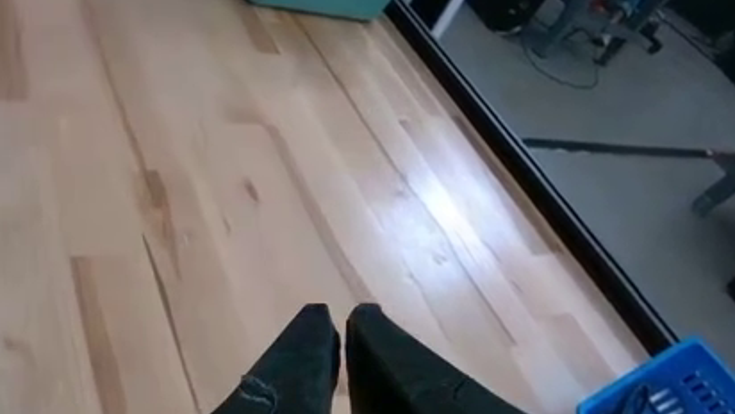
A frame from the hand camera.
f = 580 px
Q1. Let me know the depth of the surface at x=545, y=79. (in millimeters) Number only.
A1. 3202

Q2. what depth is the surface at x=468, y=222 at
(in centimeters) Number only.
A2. 48.4

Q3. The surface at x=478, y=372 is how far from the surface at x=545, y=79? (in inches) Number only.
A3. 119.9

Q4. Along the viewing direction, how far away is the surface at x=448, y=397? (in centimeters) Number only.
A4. 7.1

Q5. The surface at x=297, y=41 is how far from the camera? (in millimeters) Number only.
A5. 562

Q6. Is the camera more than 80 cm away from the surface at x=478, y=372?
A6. no

